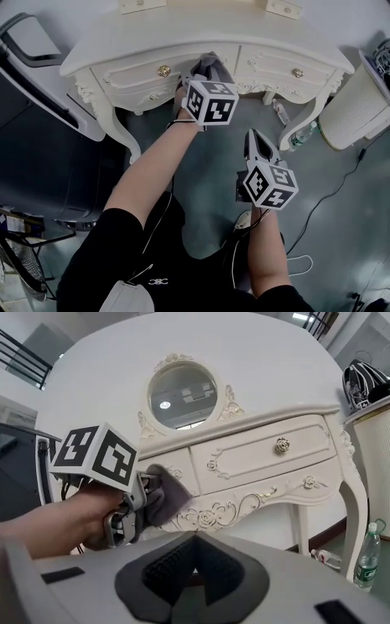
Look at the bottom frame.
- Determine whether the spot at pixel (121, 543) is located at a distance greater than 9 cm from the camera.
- yep
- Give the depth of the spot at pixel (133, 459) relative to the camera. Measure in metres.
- about 0.153 m
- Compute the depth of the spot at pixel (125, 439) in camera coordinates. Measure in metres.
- about 0.144 m
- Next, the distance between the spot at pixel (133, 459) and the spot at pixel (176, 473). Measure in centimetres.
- about 14.5 cm
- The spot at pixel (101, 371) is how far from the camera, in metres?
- about 0.876 m
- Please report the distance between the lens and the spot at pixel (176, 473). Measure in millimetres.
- about 292 mm
